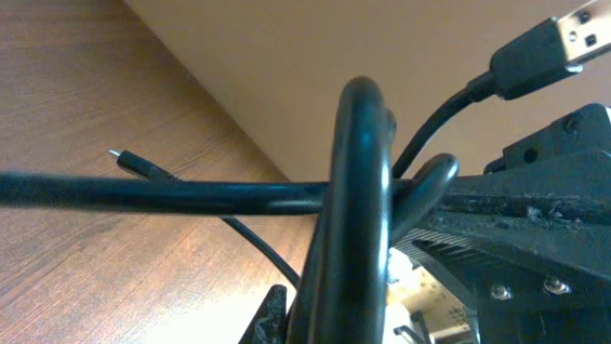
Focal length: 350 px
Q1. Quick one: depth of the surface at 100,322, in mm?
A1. Depth: 364mm.

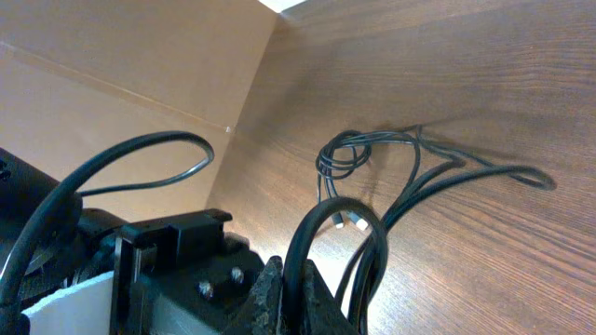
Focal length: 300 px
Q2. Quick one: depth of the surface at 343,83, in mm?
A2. Depth: 597mm.

